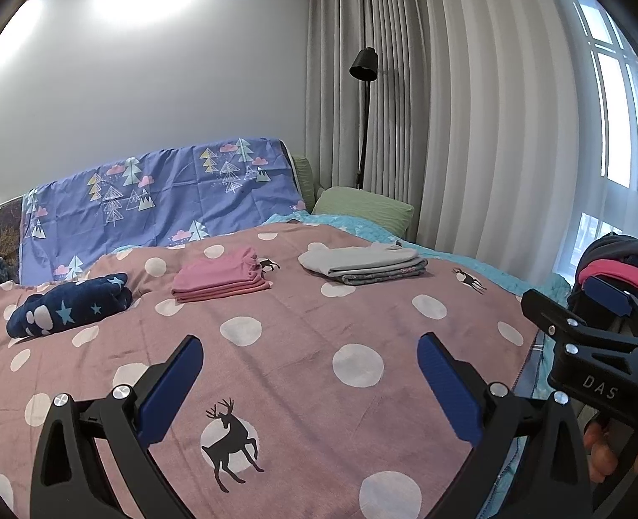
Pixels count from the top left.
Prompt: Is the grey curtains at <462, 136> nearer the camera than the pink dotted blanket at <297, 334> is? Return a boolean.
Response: False

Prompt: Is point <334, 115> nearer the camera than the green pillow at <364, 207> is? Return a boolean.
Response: False

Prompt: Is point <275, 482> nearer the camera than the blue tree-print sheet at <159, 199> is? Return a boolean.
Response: True

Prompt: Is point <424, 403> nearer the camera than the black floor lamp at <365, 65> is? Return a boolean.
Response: True

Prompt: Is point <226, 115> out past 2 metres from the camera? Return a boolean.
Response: False

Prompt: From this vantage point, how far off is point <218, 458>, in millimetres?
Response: 198

